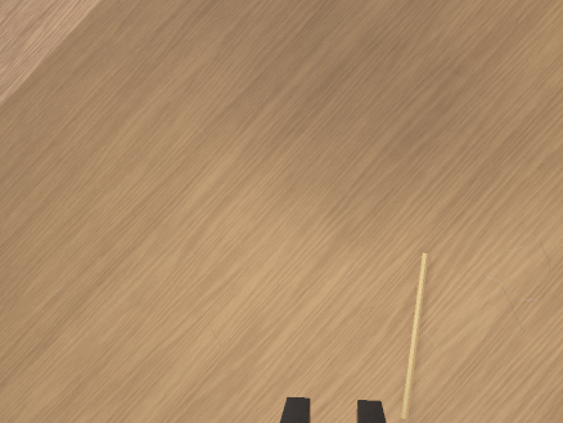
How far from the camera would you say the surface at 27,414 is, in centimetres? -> About 31 cm.
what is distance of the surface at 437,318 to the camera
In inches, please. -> About 9 in.
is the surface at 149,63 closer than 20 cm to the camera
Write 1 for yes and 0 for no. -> 0
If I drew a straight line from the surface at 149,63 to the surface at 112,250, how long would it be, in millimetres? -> About 166 mm.
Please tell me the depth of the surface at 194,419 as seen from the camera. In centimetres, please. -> About 26 cm.
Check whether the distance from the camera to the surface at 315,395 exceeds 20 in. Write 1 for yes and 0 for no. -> 0
